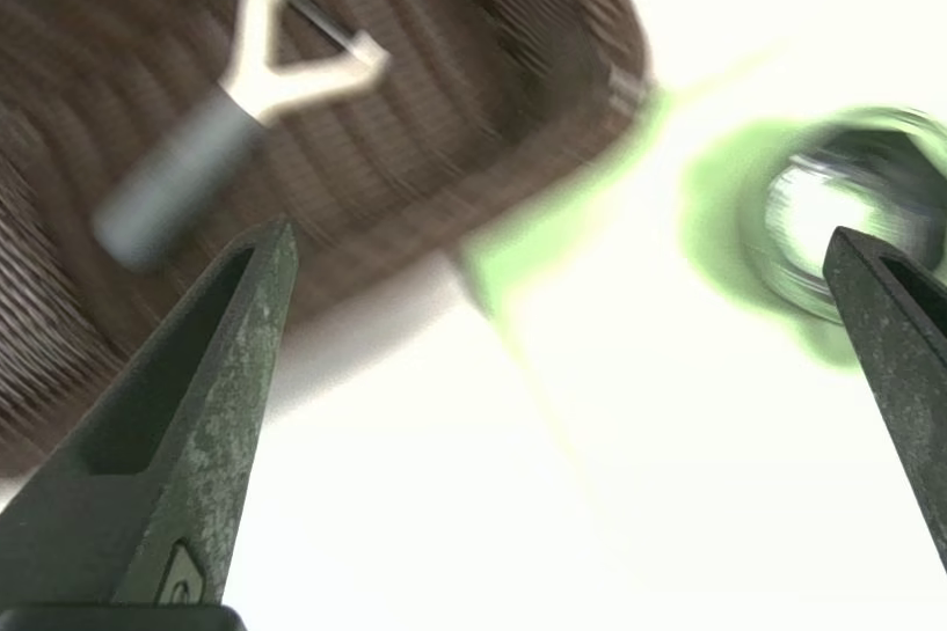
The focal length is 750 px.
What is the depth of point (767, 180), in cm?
27.3
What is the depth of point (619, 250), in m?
0.314
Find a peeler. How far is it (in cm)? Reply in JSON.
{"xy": [159, 202], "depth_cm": 32.3}
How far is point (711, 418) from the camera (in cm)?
30.4
